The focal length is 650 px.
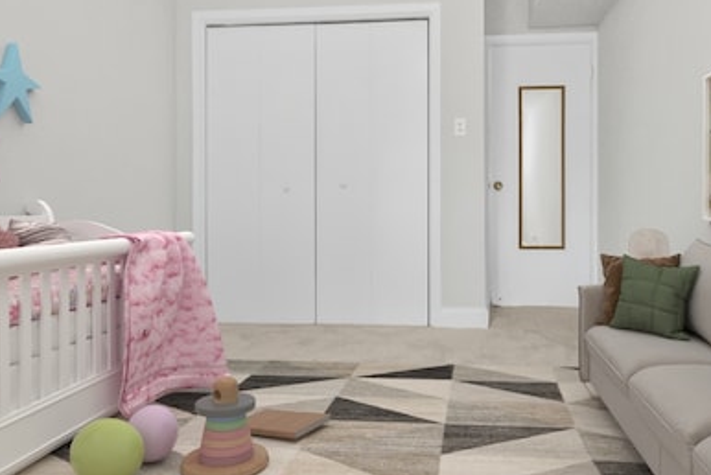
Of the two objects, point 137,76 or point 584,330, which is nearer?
point 584,330

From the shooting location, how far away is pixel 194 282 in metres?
2.98

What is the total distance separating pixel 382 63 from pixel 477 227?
128 cm

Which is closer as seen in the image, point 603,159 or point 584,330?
point 584,330

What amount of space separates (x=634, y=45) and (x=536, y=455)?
8.89 feet

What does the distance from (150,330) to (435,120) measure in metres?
2.37

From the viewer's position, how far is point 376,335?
4111mm

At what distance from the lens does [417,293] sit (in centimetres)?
442

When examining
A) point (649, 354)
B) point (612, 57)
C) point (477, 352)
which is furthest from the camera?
point (612, 57)

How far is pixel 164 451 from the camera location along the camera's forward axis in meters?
2.19

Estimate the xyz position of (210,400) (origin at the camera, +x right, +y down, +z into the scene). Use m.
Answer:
(-0.45, 0.51, 2.13)

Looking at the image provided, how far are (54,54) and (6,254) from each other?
1727mm

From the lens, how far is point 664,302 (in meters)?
2.32

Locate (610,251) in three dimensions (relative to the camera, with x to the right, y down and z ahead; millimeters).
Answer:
(1820, 98, 4518)

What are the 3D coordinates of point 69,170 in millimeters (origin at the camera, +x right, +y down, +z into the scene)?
(-1441, -349, 3431)

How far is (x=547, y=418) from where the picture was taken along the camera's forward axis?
2.51 metres

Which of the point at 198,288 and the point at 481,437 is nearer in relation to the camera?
the point at 481,437

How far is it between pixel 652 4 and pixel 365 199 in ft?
7.00

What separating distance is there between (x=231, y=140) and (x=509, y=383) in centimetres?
257

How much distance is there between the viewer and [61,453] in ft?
7.64

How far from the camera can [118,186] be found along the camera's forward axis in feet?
12.8

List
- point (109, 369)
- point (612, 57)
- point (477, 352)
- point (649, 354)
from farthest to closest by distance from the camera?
point (612, 57)
point (477, 352)
point (109, 369)
point (649, 354)

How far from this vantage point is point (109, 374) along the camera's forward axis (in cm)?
263
